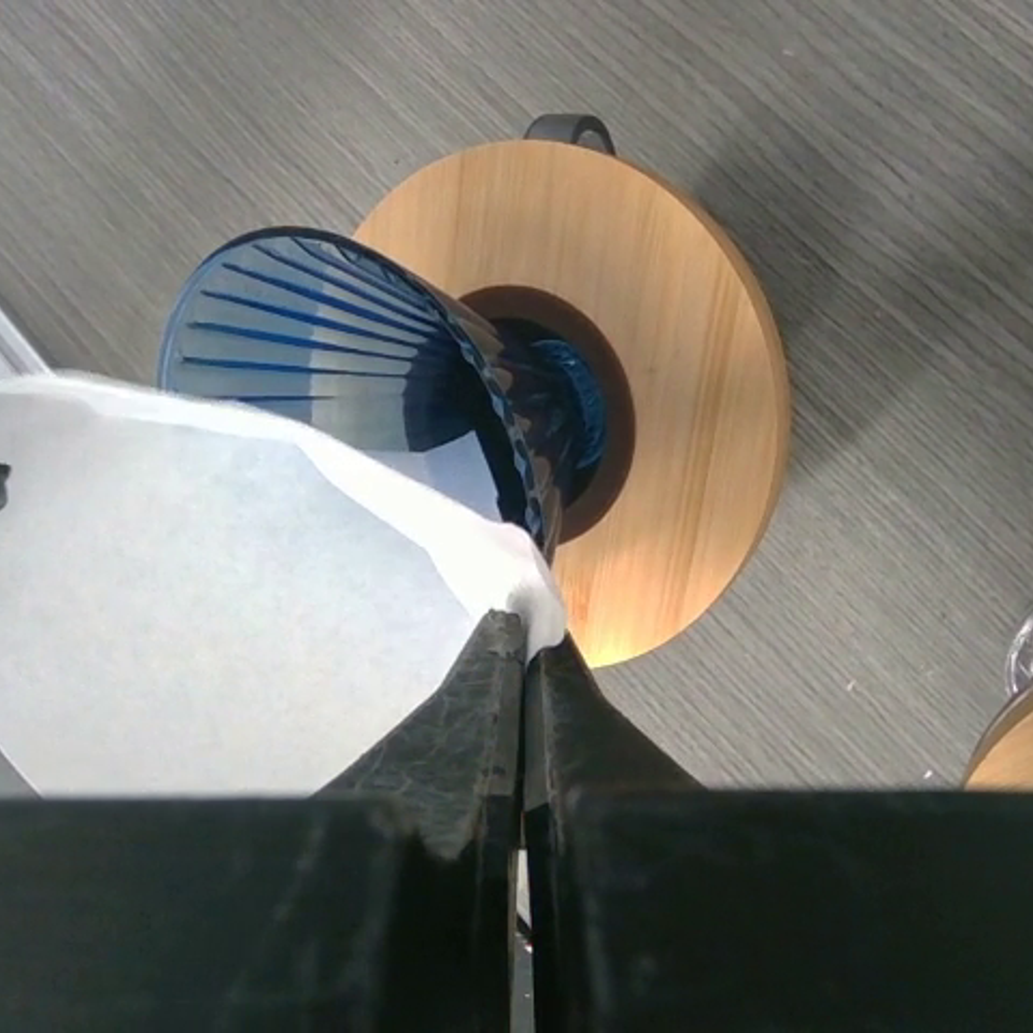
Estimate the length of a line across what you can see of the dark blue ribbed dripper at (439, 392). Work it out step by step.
Actual span ≈ 8.9 cm
Opposite edges: (187, 284), (596, 459)
Apparent span = √((596 − 187)² + (459 − 284)²) = 445 px
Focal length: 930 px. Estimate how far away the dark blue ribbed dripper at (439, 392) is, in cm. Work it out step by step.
Depth = focal length × actual span ÷ apparent span = 930 × 8.9 ÷ 445 = 18.6 cm
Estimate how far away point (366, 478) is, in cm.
14.7
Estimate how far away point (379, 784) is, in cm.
8.3
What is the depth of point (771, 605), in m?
0.29
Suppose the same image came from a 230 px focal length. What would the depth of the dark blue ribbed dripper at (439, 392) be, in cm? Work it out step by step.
Depth = focal length × actual span ÷ apparent span = 230 × 8.9 ÷ 445 = 4.6 cm
